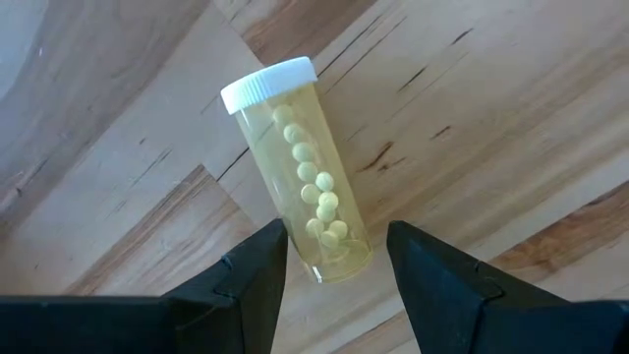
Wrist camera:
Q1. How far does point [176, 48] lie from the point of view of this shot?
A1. ~10.5 cm

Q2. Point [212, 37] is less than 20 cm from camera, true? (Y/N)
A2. Y

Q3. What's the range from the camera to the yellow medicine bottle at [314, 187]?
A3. ~9.2 cm

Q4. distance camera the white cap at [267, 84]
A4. ~8.4 cm

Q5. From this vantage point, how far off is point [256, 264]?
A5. ~7.2 cm

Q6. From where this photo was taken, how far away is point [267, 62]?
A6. ~10.1 cm

